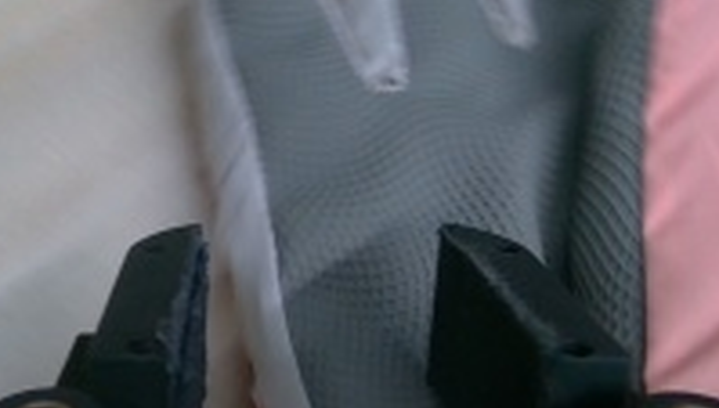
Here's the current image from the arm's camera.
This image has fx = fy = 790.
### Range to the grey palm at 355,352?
I'd say 0.115 m.

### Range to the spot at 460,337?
I'd say 0.097 m.

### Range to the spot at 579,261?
I'd say 0.141 m.

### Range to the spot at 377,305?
I'd say 0.122 m.

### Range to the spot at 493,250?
I'd say 0.098 m.

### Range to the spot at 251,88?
I'd say 0.142 m.

